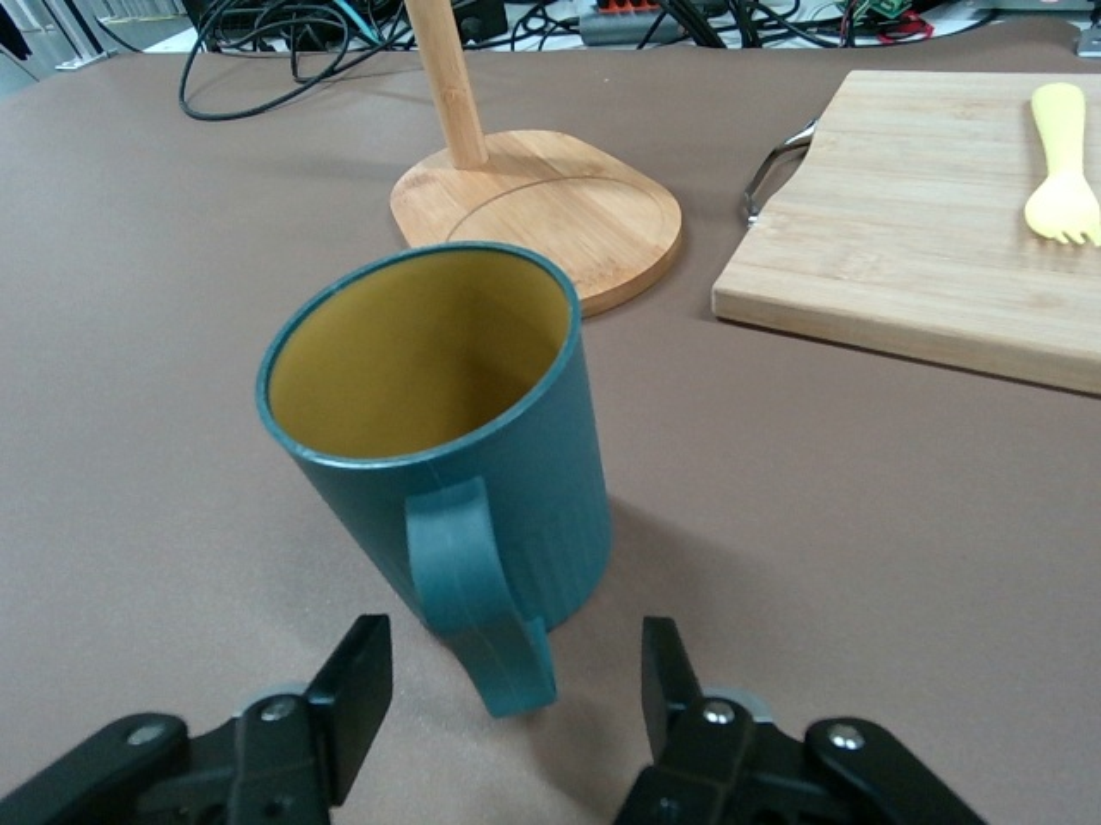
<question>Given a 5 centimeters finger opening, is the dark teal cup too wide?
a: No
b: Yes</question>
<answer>b</answer>
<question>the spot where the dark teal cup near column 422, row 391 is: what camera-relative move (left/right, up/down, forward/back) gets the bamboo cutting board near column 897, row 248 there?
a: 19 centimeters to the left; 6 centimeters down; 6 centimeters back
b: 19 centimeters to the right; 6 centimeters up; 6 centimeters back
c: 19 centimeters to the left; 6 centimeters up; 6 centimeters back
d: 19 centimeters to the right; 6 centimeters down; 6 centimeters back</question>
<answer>a</answer>
